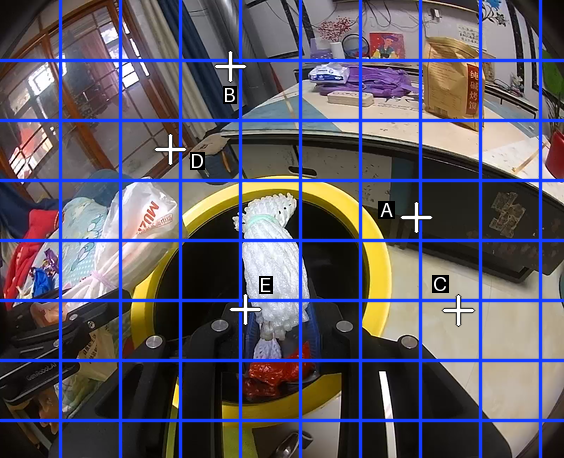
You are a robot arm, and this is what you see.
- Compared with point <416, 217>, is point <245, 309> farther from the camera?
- no
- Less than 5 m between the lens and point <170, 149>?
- yes
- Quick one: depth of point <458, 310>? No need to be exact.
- 0.47 m
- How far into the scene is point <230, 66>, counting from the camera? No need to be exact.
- 1.79 m
